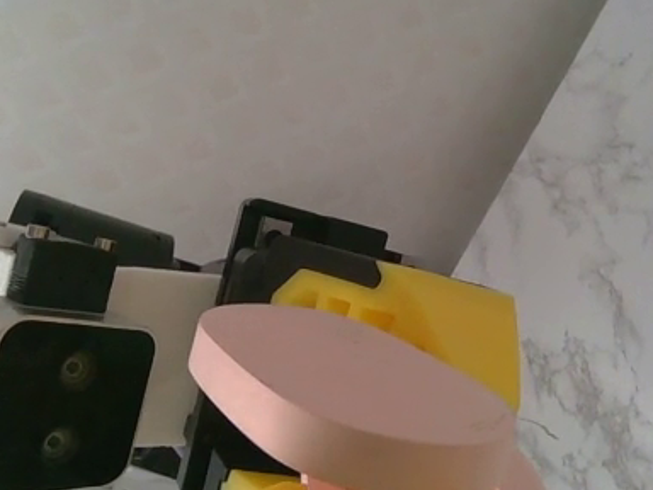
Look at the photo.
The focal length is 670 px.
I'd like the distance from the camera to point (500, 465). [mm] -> 85 mm
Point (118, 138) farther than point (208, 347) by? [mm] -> 565 mm
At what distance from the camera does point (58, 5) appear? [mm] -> 600 mm
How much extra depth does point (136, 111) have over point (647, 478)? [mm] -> 217 mm
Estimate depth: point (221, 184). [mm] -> 710 mm
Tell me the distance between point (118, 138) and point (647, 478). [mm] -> 543 mm
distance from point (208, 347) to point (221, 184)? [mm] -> 622 mm
